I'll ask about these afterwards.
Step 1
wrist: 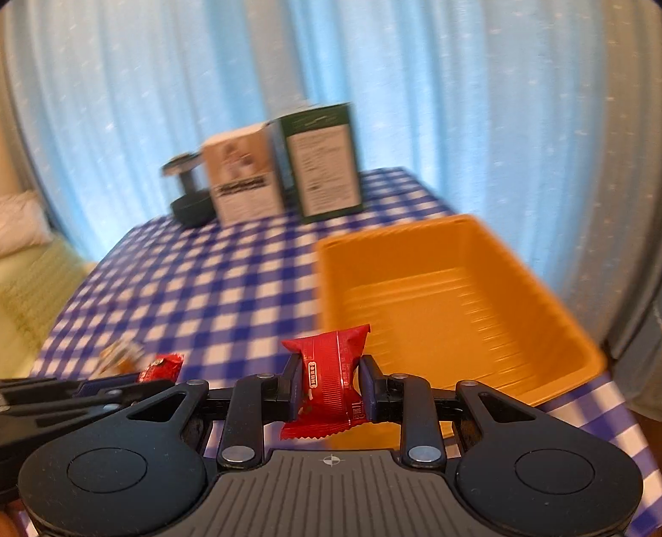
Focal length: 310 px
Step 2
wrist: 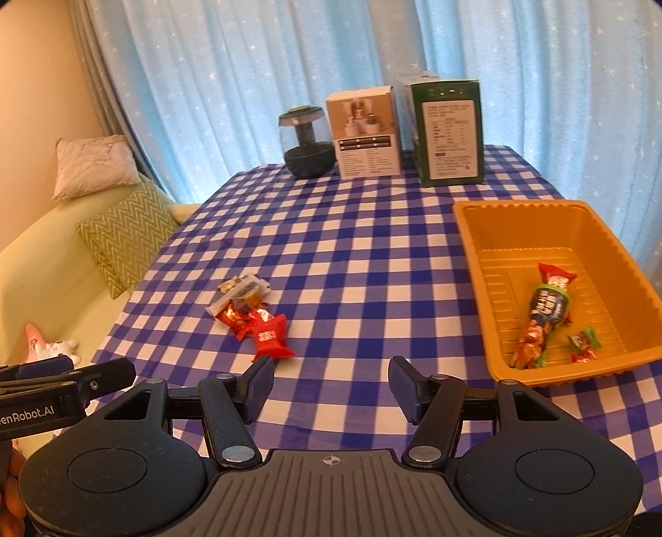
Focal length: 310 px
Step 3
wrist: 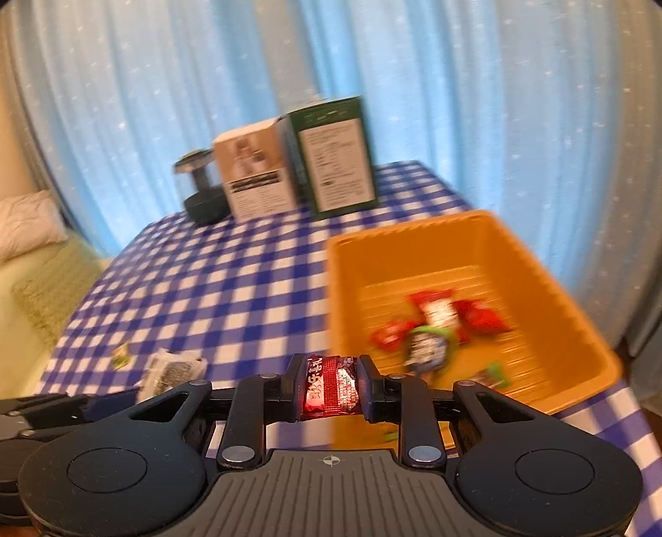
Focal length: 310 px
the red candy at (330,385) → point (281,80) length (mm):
762
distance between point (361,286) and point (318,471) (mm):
346
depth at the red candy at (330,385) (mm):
122
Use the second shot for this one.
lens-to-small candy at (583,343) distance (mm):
243
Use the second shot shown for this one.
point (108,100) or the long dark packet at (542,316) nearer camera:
long dark packet at (542,316)
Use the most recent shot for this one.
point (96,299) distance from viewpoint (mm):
534
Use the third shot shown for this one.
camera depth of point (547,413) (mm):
154
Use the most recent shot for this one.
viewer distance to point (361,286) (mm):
394
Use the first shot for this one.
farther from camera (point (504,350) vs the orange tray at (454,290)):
orange tray at (454,290)
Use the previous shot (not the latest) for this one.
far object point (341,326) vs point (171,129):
point (171,129)
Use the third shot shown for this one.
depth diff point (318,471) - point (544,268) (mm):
-207
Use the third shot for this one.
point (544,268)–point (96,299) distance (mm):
751
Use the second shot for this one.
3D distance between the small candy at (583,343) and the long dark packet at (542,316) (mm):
58
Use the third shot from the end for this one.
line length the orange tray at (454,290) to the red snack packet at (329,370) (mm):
291
